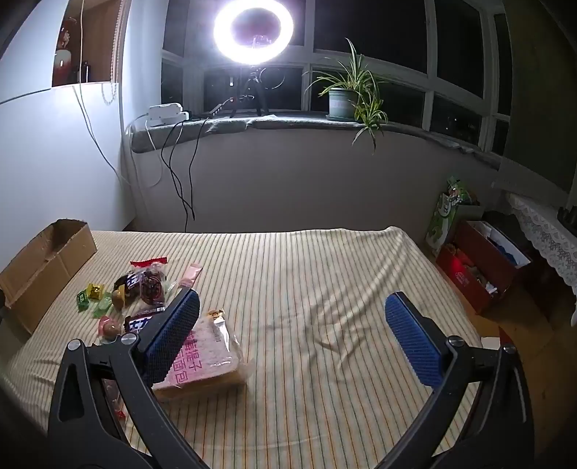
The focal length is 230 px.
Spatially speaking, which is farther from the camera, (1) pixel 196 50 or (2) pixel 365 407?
(1) pixel 196 50

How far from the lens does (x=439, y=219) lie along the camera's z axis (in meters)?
0.736

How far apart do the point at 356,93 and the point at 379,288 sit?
0.588 m

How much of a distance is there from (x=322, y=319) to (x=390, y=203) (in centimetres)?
61.6

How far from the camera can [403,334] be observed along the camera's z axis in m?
0.085

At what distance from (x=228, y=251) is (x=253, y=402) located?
251mm

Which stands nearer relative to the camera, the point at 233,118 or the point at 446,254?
the point at 233,118

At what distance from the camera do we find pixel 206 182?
67.1 centimetres

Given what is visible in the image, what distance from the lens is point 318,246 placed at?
38.6 cm

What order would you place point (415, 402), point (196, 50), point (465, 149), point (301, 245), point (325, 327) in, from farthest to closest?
point (196, 50) > point (465, 149) > point (301, 245) > point (325, 327) > point (415, 402)

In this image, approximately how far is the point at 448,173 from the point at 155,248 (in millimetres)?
950

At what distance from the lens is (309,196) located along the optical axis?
709 millimetres

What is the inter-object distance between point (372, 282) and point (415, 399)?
0.610ft

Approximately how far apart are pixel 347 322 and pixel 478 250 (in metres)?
0.672

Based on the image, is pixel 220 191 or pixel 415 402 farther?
pixel 220 191

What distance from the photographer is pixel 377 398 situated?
0.167m

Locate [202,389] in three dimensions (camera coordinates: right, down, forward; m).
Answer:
(-0.078, 0.141, 0.157)

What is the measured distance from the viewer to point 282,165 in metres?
0.656

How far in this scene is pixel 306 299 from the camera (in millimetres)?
288

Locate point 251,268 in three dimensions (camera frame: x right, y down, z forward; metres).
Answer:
(-0.057, 0.051, 0.339)

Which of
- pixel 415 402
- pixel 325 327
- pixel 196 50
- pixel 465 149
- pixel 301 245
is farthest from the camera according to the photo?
pixel 196 50

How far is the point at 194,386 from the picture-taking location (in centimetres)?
15.3

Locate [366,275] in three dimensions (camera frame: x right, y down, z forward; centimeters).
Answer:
(11.8, 6.3, 32.6)
